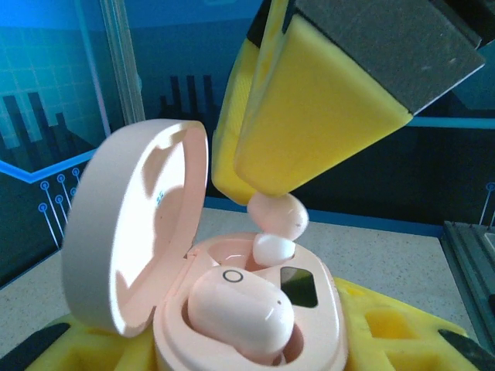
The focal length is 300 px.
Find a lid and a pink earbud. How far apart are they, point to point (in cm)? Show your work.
Lid: at (112, 239), depth ≈ 4.4 cm
Pink earbud: at (236, 308), depth ≈ 5.5 cm
Difference in the image plane ≈ 2.3 cm
Depth difference = 5.5 - 4.4 = 1.1 cm
Total distance = √(difference in the image plane² + depth difference²) = √(2.3² + 1.1²) = 2.5 cm
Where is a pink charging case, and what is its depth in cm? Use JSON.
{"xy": [133, 264], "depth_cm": 6.8}
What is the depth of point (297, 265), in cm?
7.9
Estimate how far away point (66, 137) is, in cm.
61.6
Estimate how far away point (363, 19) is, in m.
0.06
